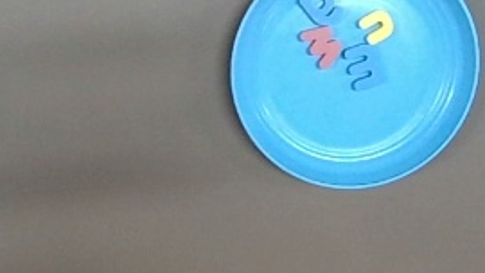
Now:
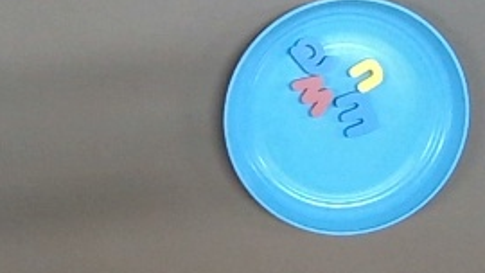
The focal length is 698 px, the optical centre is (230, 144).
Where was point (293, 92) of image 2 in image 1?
[301, 43]
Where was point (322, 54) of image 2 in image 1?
[332, 5]
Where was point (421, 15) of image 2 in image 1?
out of view
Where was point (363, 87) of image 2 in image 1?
[373, 39]
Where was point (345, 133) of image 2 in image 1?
[353, 86]
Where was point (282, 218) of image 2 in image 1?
[287, 171]
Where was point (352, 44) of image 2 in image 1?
out of view
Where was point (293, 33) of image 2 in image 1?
out of view
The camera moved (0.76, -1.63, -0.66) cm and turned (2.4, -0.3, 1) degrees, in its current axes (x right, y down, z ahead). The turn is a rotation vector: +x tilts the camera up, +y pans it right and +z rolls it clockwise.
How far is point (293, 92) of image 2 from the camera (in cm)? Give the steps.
Same point in image 1: (301, 43)
Lens distortion: small
With the camera's turn undone = (301, 43) rotated by (-2.4, 0.3, -1) degrees = (303, 71)
Shift in y = 71 - 92 = -21 px
Pixels from centre = 71 - 144 = -73 px
Depth = (focal length · move down - pixels from centre · move ahead) / shift = (698 · (-1.63) - (-73) · (-0.66)) / (-21) = (-1137.74 - 48.18) / (-21) = -1185.92 / (-21) = 56.5 cm
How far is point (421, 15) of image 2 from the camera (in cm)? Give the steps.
Same point in image 1: out of view, so can't triangulate
Estimated depth ≈ 56.2 cm
